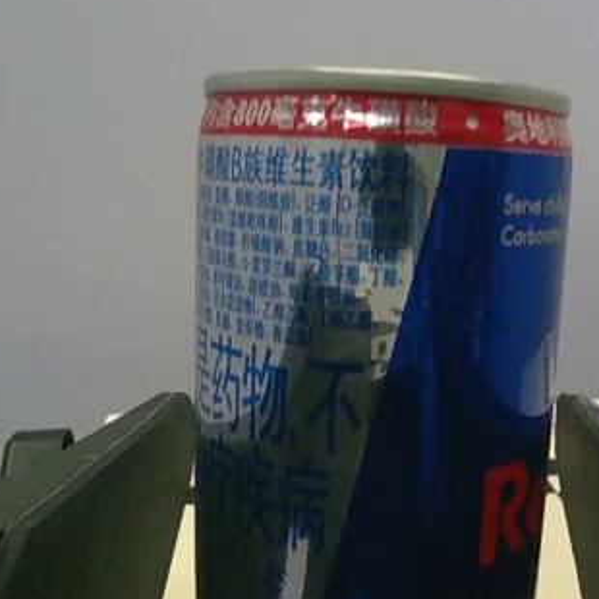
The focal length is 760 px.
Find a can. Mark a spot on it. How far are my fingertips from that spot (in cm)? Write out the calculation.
Where the fingertips would meet: at (372, 411), depth ≈ 14.8 cm
Can: at (383, 211), depth ≈ 8.5 cm
Ahead = object depth - fingertip depth = 8.5 - 14.8 = -6.3 cm
Right of the fingertips ≈ 0.5 cm
Down from the fingertips ≈ -3.3 cm
Total distance = √(ahead² + right² + down²) = √((-6.3)² + 0.5² + (-3.3)²) = 7.1 cm
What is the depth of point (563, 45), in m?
0.554
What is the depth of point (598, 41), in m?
0.563
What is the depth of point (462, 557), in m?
0.095
